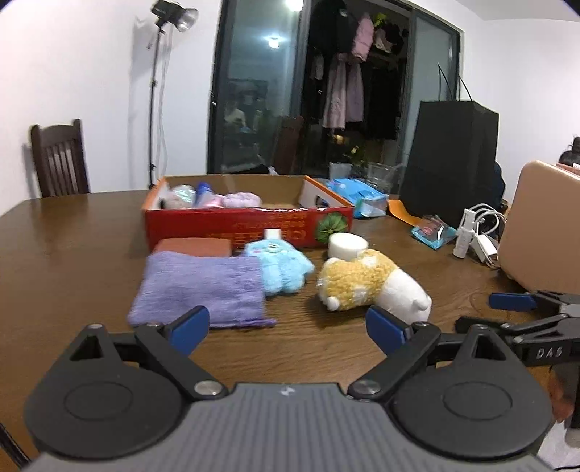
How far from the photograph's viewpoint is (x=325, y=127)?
322.8cm

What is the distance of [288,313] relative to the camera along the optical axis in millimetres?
290

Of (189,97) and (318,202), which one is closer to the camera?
(318,202)

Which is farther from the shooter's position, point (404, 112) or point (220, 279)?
point (404, 112)

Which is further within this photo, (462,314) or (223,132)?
(223,132)

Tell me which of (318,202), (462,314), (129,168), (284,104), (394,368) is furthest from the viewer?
(284,104)

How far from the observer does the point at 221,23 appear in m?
1.431

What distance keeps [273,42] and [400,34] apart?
5.586 ft

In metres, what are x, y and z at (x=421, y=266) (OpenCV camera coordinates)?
(0.223, 0.039, 0.416)

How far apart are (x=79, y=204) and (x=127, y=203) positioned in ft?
0.481

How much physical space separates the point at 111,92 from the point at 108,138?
11.00 inches

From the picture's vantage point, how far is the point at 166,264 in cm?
26.7

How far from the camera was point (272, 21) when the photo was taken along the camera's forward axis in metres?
1.548

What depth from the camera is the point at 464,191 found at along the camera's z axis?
50.8cm

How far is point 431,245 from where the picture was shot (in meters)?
0.491

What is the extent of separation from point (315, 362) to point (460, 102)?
612 millimetres

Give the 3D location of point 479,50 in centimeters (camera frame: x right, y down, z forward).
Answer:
(198.9, -200.4, 174.7)

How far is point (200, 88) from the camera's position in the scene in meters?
1.586

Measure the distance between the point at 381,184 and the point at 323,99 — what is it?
2.846 meters

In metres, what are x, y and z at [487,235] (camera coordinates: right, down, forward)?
(0.438, -0.017, 0.482)

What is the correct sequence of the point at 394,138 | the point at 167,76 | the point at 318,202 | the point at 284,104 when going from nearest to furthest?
1. the point at 318,202
2. the point at 167,76
3. the point at 284,104
4. the point at 394,138

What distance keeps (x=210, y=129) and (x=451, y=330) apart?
6.342ft

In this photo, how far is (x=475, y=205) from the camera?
0.526m
